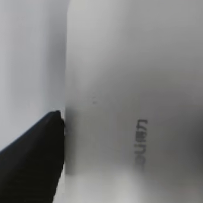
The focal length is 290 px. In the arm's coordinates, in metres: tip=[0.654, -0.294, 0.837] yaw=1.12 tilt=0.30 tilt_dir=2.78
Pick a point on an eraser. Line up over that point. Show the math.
Eraser: at (142, 73)
Spot straight below the gripper: (138, 129)
Gap right in the image ≈ 0.003 m
Gap up in the image ≈ 0.025 m
Image right, in the arm's axes = (cos(yaw), sin(yaw)) = (cos(1.12), sin(1.12)) = (0.436, 0.900)
Image up, in the arm's axes = (-sin(yaw), cos(yaw)) = (-0.900, 0.436)
Move = gap right * image right + gap up * image up = 0.003 * (0.436, 0.900) + 0.025 * (-0.900, 0.436) = (-0.021, 0.014) m
Target = tip + move = (0.654, -0.294) + (-0.021, 0.014) = (0.633, -0.280) m
Length of the move = sqrt((-0.021)^2 + 0.014^2) = 0.025 m
Already lined up (within 0.02 m)? 0.025 >= 0.02, so no
